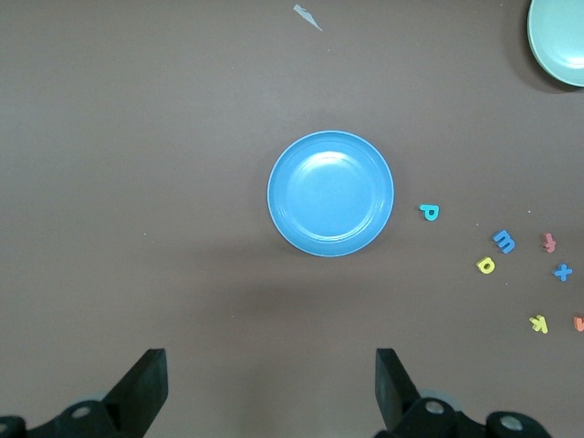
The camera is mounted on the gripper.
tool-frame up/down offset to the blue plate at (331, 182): 3.6 in up.
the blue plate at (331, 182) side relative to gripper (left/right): Right.
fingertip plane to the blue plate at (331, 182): 16.2 in.
